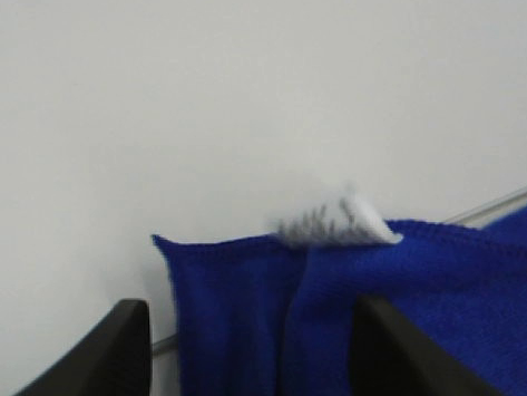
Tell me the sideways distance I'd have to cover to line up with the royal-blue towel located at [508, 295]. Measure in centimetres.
right: 8.4
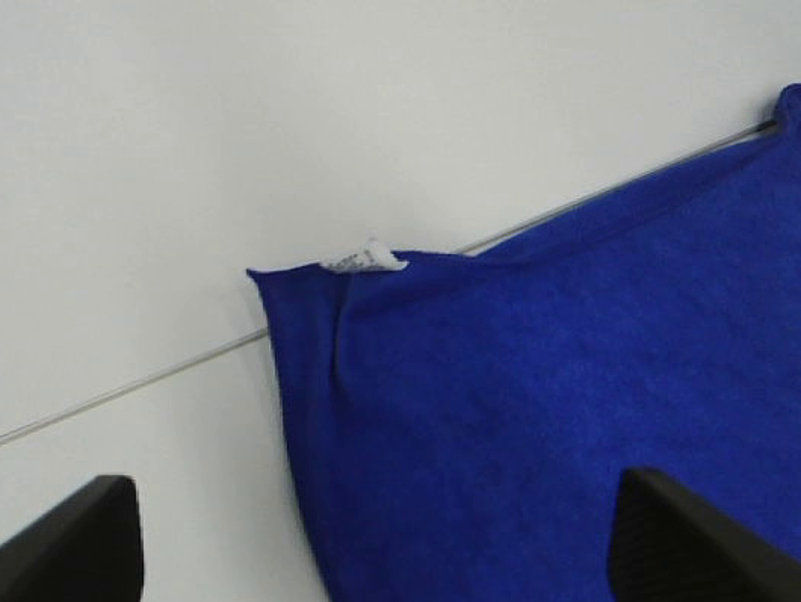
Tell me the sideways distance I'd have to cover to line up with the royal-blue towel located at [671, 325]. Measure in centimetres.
right: 14.8
